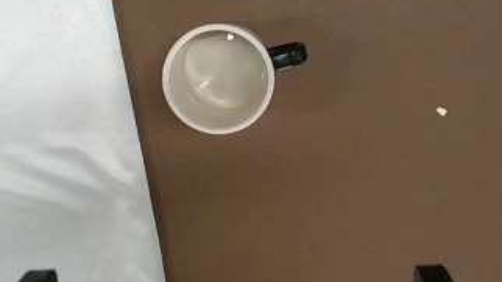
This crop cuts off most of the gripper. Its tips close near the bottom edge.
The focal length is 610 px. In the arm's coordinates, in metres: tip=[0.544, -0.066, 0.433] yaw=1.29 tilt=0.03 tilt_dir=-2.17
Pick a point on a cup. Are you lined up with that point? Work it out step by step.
Cup: pixel (220, 69)
Going straight down, the gripper lands at: (274, 82)
Gap right in the image ≈ -0.055 m
Gap up in the image ≈ 0.002 m
Image right, in the arm's axes = (cos(yaw), sin(yaw)) = (cos(1.29), sin(1.29)) = (0.277, 0.961)
Image up, in the arm's axes = (-sin(yaw), cos(yaw)) = (-0.961, 0.277)
Move = gap right × image right + gap up × image up = -0.055 × (0.277, 0.961) + 0.002 × (-0.961, 0.277) = (-0.017, -0.052) m
New position = tip + move = (0.544, -0.066) + (-0.017, -0.052) = (0.527, -0.118) m
Distance to move = √((-0.017)² + (-0.052)²) = 0.055 m
Lined up (within 0.02 m)? 0.055 ≥ 0.02, so no
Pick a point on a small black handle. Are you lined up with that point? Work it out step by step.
Small black handle: pixel (286, 55)
Going straight down, the gripper lands at: (274, 82)
Gap right in the image ≈ 0.010 m
Gap up in the image ≈ 0.022 m
Image right, in the arm's axes = (cos(yaw), sin(yaw)) = (cos(1.29), sin(1.29)) = (0.277, 0.961)
Image up, in the arm's axes = (-sin(yaw), cos(yaw)) = (-0.961, 0.277)
Move = gap right × image right + gap up × image up = 0.010 × (0.277, 0.961) + 0.022 × (-0.961, 0.277) = (-0.018, 0.016) m
New position = tip + move = (0.544, -0.066) + (-0.018, 0.016) = (0.526, -0.050) m
Distance to move = √((-0.018)² + 0.016²) = 0.024 m
Lined up (within 0.02 m)? 0.024 ≥ 0.02, so no
